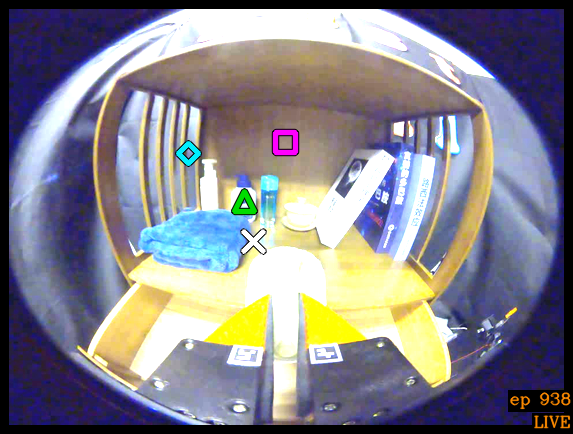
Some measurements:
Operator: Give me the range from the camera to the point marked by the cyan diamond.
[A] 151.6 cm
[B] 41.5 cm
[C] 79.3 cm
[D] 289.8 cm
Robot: [B]
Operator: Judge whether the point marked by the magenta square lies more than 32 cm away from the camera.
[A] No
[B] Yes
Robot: [B]
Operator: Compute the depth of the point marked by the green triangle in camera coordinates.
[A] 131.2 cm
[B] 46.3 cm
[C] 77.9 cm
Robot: [B]
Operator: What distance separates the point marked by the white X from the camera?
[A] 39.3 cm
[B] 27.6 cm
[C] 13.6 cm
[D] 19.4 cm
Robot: [A]
